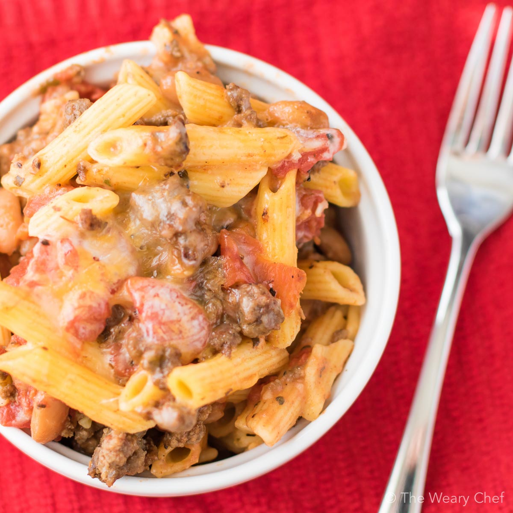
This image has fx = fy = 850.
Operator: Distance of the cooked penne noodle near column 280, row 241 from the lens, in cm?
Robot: 21.5 centimeters.
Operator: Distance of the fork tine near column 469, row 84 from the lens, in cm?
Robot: 30.0 centimeters.
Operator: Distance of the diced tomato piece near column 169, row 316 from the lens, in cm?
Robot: 20.1 centimeters.
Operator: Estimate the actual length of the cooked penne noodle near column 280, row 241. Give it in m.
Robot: 0.044 meters.
